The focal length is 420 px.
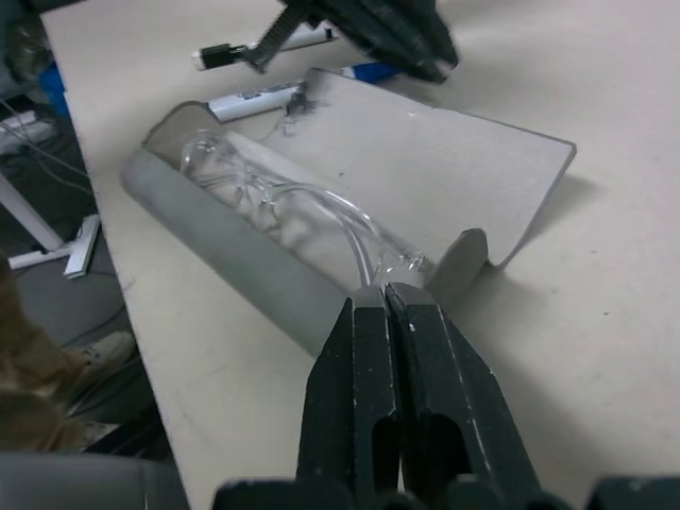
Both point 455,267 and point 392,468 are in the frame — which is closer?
point 392,468

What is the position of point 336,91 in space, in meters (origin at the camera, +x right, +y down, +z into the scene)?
(0.001, -0.079, 0.202)

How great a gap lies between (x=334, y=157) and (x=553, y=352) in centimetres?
11.7

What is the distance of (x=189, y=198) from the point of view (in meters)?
0.162

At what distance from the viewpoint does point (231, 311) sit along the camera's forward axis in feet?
0.469

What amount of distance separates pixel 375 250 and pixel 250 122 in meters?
0.125

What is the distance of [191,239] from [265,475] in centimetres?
8.8

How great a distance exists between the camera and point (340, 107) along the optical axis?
198 millimetres

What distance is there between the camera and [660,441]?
9.6 centimetres

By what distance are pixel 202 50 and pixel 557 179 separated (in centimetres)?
24.2

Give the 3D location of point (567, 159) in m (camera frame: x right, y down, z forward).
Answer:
(0.085, -0.035, 0.152)

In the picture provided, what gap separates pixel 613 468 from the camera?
0.309ft

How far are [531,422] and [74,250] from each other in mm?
1505

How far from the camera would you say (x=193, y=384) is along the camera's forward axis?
12.7 cm

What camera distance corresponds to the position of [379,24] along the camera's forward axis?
19.5 centimetres

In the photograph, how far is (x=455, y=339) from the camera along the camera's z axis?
0.073 metres

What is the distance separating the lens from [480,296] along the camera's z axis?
0.429 feet

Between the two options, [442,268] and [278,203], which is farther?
[278,203]

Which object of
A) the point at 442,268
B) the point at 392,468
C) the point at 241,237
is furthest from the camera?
the point at 241,237

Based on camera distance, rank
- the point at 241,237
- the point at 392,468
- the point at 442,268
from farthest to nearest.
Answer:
the point at 241,237
the point at 442,268
the point at 392,468

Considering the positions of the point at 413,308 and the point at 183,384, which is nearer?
the point at 413,308

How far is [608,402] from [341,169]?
4.94 inches

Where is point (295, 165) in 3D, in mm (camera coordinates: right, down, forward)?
(-17, -40, 186)
